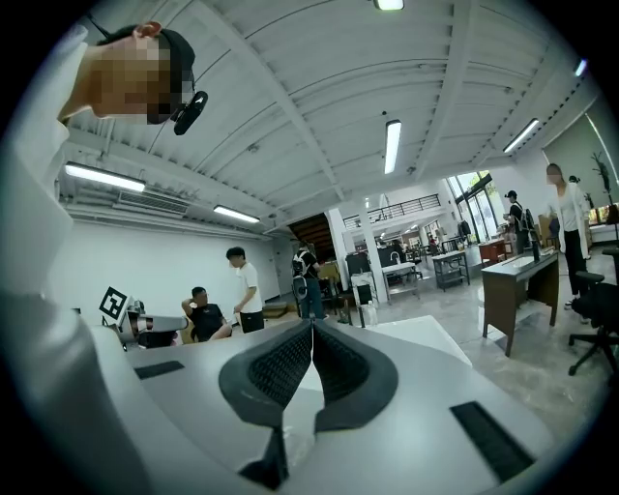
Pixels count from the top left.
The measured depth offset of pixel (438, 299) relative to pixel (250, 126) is 0.94 metres.
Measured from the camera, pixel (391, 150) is 1.69 metres away.
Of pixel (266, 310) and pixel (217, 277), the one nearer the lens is pixel (217, 277).
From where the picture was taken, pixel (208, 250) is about 3.08 metres away.
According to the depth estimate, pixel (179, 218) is 2.18 metres from the camera.
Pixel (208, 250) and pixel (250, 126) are 2.96 metres apart.
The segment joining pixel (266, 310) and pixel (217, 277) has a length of 1.68 metres.
